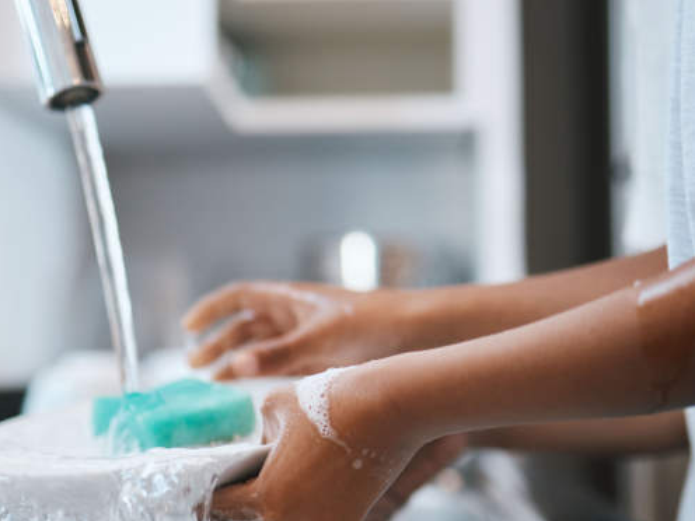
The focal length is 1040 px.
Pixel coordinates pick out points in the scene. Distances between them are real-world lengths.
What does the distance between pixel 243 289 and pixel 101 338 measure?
3.93ft

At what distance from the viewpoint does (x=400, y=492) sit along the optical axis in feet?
2.13

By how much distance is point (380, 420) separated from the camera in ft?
1.38

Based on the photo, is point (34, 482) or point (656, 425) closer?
point (34, 482)

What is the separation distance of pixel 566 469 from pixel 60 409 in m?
0.84

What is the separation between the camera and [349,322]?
0.64 m

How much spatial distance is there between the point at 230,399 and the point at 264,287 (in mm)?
183

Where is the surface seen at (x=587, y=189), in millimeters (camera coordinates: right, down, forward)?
(421, -123, 1864)

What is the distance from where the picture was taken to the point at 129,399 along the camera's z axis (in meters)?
0.51

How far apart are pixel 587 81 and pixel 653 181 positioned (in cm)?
106

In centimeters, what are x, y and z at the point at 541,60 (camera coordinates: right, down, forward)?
(34, -35, 190)

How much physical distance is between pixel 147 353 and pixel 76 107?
128 centimetres

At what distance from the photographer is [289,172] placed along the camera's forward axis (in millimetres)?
1951

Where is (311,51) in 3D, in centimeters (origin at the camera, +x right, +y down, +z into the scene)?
(-7, -39, 197)

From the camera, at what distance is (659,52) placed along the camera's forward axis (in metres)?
0.82

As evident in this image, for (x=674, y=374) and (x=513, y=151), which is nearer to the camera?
(x=674, y=374)

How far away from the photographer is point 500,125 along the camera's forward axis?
1616 millimetres

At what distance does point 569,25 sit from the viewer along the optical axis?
6.18 feet

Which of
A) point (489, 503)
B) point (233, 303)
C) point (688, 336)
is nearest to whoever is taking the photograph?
point (688, 336)

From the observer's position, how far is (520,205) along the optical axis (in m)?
1.62

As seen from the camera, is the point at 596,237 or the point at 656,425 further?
the point at 596,237

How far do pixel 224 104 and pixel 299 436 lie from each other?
47.1 inches

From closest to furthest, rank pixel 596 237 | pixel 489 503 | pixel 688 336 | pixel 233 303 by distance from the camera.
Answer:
pixel 688 336 → pixel 233 303 → pixel 489 503 → pixel 596 237
